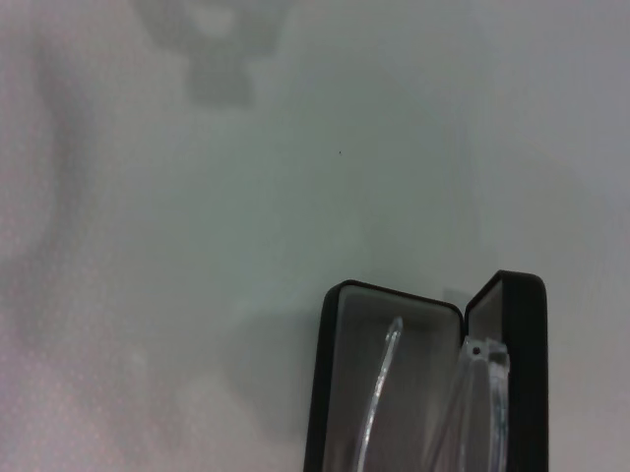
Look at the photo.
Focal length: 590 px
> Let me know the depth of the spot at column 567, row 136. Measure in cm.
35.6 cm
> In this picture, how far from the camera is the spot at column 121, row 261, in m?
0.238 m
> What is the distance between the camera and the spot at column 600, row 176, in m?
0.358 m
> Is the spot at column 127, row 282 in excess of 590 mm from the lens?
No
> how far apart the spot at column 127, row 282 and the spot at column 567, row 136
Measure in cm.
26.4 cm
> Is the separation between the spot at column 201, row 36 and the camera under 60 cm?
Yes
